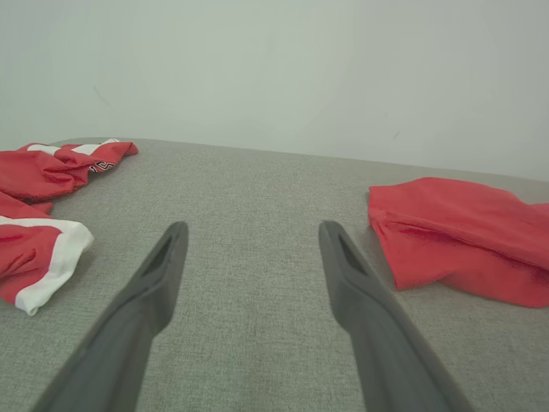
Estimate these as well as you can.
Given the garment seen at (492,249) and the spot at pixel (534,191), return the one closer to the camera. garment seen at (492,249)
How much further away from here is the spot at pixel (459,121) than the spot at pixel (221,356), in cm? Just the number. 48
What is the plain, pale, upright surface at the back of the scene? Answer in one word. Wall
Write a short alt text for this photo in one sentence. Two open gripper fingers face a grey surface with crumpled red fabric on both sides, in front of a pale wall.
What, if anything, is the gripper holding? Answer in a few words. Nothing, it's empty
